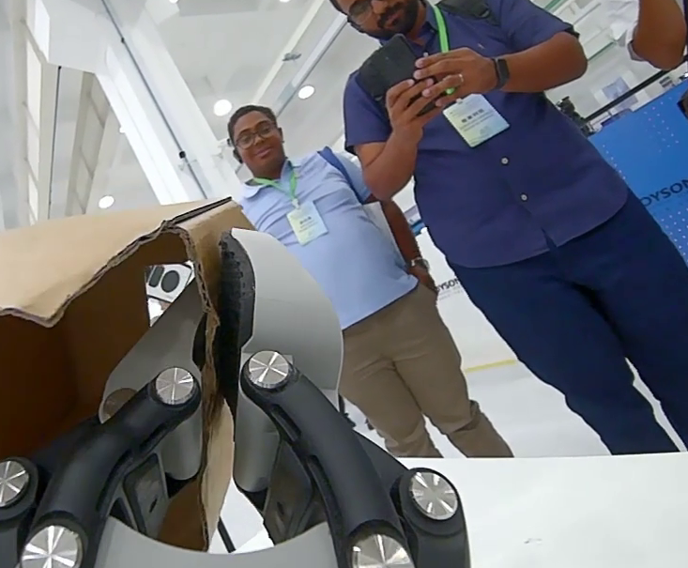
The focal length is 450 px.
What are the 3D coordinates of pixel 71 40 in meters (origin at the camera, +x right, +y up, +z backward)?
(-1.873, 1.684, -2.660)

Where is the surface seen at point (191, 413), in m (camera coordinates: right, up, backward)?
(-0.029, -0.024, -0.079)

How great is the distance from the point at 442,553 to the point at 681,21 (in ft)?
4.364

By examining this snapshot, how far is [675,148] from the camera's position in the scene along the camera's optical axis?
97.87 inches

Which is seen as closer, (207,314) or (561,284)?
(207,314)

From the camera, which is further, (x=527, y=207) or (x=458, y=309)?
(x=458, y=309)

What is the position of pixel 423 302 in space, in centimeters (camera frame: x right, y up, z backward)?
(20.9, -5.9, -139.5)

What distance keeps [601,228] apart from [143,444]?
3.935 feet

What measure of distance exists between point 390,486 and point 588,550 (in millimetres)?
396

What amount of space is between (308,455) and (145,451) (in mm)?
28

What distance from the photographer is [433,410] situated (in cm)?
143.1

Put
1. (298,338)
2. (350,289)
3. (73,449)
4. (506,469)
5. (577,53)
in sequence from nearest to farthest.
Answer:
(73,449)
(298,338)
(506,469)
(577,53)
(350,289)

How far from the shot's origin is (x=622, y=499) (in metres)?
0.430

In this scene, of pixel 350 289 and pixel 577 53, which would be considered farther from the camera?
pixel 350 289

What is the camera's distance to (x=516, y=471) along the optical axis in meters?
0.549

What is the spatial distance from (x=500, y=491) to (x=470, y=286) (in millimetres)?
768

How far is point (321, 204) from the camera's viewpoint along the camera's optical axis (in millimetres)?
1344

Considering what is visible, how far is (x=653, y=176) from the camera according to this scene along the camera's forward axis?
2.575m

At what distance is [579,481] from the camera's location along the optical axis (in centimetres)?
48.3

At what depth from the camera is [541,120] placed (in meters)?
1.090

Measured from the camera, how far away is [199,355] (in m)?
0.103

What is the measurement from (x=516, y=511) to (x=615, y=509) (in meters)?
0.088

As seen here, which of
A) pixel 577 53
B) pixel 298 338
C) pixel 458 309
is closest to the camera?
pixel 298 338
